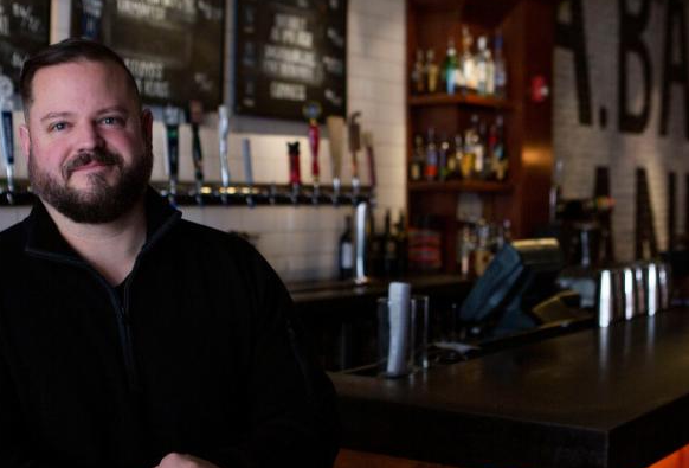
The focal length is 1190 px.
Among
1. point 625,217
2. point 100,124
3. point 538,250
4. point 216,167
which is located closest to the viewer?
point 100,124

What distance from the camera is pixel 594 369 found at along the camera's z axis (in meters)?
3.20

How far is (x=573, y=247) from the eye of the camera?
7383 millimetres

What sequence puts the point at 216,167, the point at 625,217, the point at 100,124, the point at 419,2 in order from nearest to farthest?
the point at 100,124
the point at 216,167
the point at 419,2
the point at 625,217

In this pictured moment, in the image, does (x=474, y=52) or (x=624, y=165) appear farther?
(x=624, y=165)

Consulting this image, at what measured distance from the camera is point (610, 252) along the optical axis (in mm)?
8432

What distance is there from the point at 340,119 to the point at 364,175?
60 cm

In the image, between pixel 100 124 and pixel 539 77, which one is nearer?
pixel 100 124

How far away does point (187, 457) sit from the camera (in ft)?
5.44

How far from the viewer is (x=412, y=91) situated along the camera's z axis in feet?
21.1

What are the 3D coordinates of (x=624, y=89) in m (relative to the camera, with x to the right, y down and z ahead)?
(2.15, -1.11, 9.14)

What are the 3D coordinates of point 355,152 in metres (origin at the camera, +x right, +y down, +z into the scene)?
(0.05, -0.39, 5.59)

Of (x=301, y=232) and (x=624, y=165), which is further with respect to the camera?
(x=624, y=165)

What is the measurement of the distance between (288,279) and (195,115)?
44.1 inches

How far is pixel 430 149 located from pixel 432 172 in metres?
0.12

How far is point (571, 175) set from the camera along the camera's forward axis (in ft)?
27.0

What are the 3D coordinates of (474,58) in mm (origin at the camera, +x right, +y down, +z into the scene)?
(709, -958, 6484)

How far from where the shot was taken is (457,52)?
21.1 ft

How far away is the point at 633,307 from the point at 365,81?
7.28 ft

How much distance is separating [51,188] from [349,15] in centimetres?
431

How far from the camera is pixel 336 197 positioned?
5.51 m

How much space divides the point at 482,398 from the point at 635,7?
7.26 m

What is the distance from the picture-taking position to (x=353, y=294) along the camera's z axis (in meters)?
5.04
